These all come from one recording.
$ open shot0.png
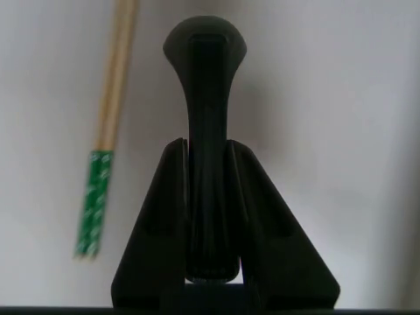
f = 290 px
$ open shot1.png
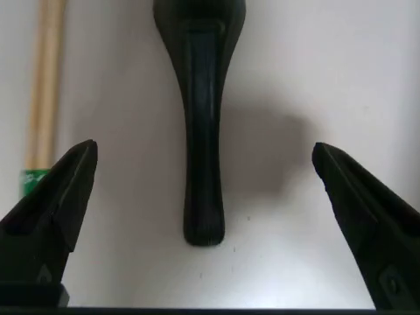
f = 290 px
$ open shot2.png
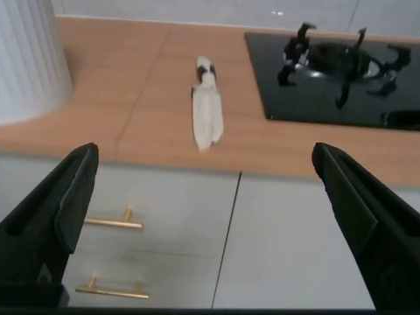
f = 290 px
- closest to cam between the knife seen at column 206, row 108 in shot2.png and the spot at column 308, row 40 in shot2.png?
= knife seen at column 206, row 108 in shot2.png
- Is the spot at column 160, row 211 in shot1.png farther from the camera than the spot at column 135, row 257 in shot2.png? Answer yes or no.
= No
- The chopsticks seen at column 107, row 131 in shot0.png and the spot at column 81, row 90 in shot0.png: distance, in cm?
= 3.6
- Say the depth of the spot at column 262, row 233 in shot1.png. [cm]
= 17.5
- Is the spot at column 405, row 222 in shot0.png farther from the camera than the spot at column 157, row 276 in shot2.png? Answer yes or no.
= No
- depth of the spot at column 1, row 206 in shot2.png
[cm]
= 43.2
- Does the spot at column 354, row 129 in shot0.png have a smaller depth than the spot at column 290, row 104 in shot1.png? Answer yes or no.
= No
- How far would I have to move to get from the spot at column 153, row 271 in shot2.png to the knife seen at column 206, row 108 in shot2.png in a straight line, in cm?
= 36.7
